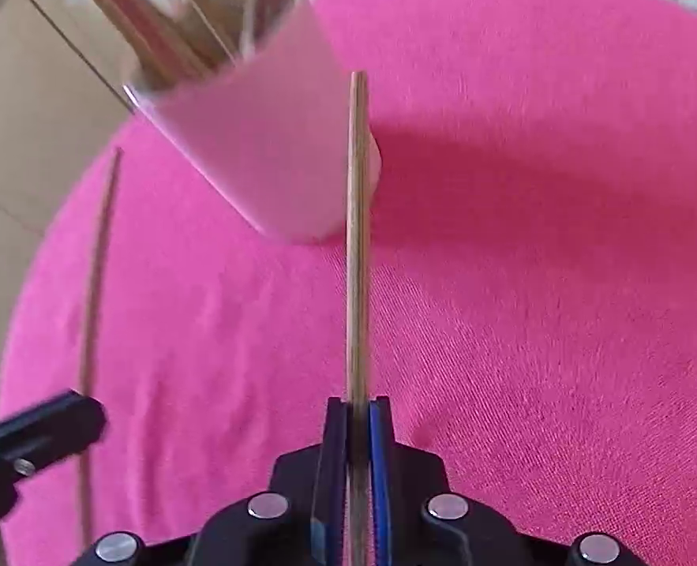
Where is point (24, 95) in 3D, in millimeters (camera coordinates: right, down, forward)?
(-786, -454, 924)

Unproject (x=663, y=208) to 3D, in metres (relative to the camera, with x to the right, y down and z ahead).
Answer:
(0.141, -0.034, 0.185)

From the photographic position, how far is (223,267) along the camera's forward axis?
24.7cm

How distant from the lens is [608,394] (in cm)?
16.4

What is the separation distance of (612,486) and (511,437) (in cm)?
4.5

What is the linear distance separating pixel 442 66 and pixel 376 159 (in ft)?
0.257

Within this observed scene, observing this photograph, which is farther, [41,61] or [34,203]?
[34,203]

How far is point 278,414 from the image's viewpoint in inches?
8.01

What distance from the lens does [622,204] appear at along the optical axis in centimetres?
19.2

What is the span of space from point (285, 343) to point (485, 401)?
3.61 inches

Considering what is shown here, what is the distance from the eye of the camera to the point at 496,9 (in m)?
0.271

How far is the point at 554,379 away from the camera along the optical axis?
0.173 m

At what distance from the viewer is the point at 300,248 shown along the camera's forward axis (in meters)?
0.236

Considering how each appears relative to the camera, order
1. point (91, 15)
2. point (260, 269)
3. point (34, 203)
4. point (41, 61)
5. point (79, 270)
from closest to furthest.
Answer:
point (260, 269) → point (79, 270) → point (91, 15) → point (41, 61) → point (34, 203)

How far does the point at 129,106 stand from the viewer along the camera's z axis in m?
1.228

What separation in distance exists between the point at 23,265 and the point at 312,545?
1.298m

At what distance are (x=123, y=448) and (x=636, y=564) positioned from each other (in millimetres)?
233

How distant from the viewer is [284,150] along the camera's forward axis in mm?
186

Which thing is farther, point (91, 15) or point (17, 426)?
point (91, 15)

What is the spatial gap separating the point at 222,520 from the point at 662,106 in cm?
26.3

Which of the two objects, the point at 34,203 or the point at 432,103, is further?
the point at 34,203

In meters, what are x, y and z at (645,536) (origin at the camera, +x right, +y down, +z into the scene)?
(0.108, 0.093, 0.136)

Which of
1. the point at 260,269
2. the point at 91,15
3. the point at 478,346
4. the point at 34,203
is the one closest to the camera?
the point at 478,346
